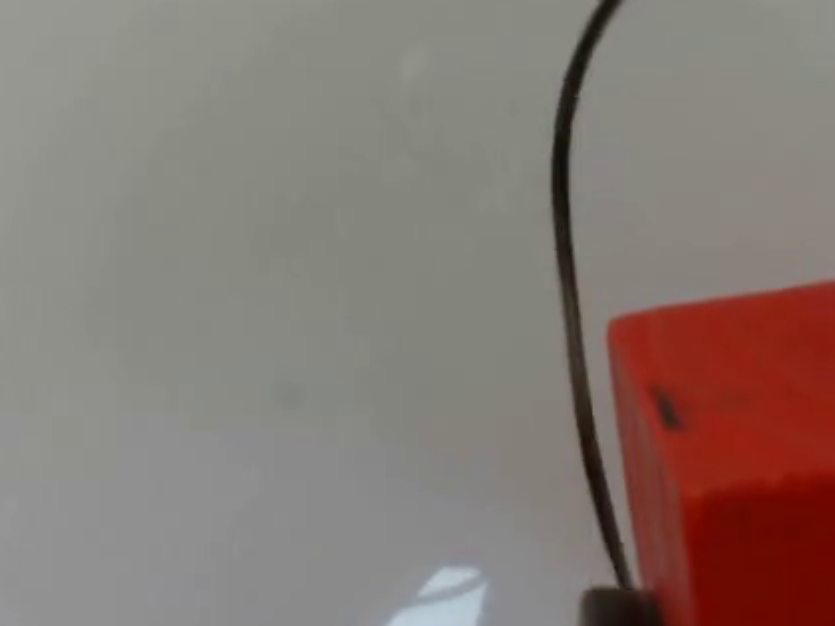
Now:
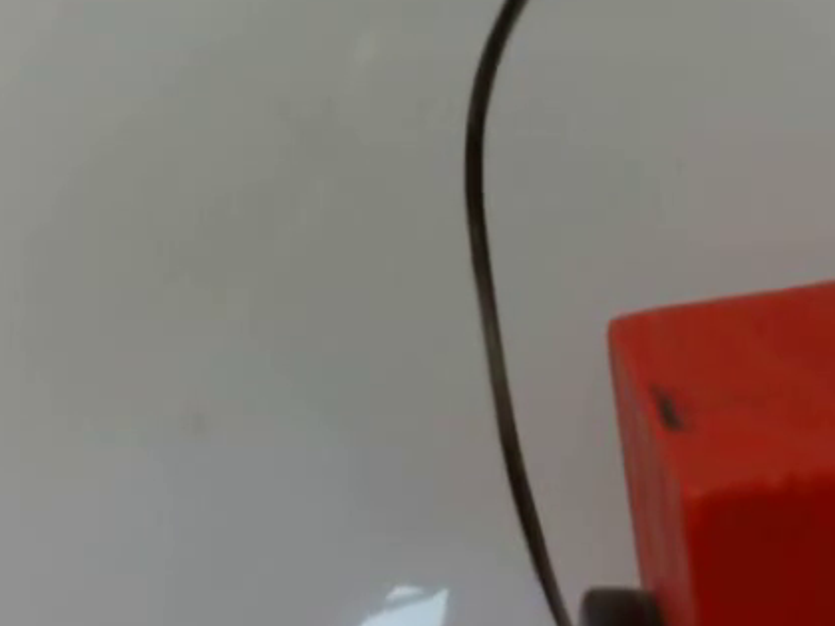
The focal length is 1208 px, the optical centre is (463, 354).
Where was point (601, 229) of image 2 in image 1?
[671, 222]
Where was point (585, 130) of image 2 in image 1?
[659, 127]
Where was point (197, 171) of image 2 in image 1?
[292, 160]
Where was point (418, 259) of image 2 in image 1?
[496, 247]
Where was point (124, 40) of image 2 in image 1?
[228, 36]
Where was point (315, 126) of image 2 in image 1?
[403, 119]
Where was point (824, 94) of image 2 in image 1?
out of view
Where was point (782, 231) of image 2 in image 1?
out of view
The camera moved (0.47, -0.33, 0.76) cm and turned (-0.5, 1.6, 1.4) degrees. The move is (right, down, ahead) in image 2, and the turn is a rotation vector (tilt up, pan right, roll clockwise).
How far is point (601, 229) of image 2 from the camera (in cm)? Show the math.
In image 1: (671, 222)
Lens distortion: small
Corrected for the turn = (671, 222) rotated by (0.5, -1.6, -1.4) degrees = (633, 207)
Disparity in x = 633 − 601 = 32 px
Pixels from centre = 633 − 463 = 170 px
Depth = (focal length × move right − pixels from centre × move ahead) / disparity = (1208 × 0.47 − 170 × 0.76) / 32 = (567.76 − 129.2) / 32 = 438.56 / 32 = 13.7 cm
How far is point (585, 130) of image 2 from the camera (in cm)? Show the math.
In image 1: (659, 127)
Lens distortion: small
Corrected for the turn = (659, 127) rotated by (0.5, -1.6, -1.4) degrees = (619, 113)
Disparity in x = 619 − 585 = 34 px
Pixels from centre = 619 − 463 = 156 px
Depth = (focal length × move right − pixels from centre × move ahead) / disparity = (1208 × 0.47 − 156 × 0.76) / 34 = (567.76 − 118.56) / 34 = 449.2 / 34 = 13.2 cm
